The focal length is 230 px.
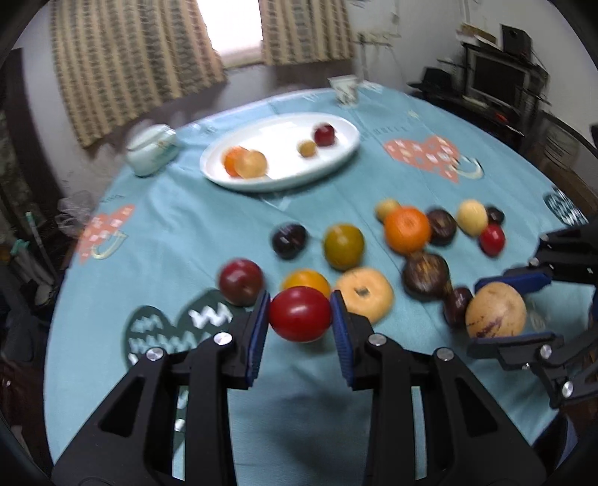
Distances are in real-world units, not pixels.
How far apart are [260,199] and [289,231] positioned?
0.095 meters

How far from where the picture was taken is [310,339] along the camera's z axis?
10.6 centimetres

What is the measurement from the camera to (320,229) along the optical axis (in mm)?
236

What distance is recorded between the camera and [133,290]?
0.680 feet

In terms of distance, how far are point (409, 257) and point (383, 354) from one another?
0.423 feet

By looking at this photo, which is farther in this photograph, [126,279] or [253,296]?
[126,279]

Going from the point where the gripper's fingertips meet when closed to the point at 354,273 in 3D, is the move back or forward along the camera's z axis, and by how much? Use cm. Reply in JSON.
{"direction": "forward", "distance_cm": 3.4}

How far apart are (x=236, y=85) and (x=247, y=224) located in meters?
1.041

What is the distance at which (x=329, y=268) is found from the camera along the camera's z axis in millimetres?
203

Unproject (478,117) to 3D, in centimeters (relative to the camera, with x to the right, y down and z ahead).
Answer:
(87.5, -58.1, 74.4)

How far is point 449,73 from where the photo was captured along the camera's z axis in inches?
33.54

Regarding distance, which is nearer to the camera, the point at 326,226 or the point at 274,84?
the point at 326,226

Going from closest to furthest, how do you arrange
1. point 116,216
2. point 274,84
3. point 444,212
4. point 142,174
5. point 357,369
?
point 357,369, point 444,212, point 116,216, point 142,174, point 274,84

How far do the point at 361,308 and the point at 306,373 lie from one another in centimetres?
6.0

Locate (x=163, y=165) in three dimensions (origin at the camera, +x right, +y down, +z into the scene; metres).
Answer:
(-0.296, -0.156, 0.423)

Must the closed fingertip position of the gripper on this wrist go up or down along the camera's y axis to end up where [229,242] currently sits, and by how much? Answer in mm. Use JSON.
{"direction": "up", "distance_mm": 29}

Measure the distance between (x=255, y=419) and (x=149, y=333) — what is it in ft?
0.422

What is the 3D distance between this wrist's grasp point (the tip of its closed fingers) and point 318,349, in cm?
5.3

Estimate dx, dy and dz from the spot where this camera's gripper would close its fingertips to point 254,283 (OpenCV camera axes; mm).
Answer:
(-35, 2, 47)

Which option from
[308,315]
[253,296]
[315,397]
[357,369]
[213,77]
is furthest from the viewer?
[213,77]

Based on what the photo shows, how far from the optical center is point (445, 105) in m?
0.920

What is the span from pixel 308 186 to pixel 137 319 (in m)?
0.256

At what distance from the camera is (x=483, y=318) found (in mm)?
89

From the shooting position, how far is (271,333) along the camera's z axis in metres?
0.165

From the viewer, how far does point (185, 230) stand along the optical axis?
0.873 feet

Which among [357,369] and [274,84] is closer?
[357,369]

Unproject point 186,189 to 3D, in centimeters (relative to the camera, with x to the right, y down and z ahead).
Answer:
(-18.2, -7.7, 33.6)
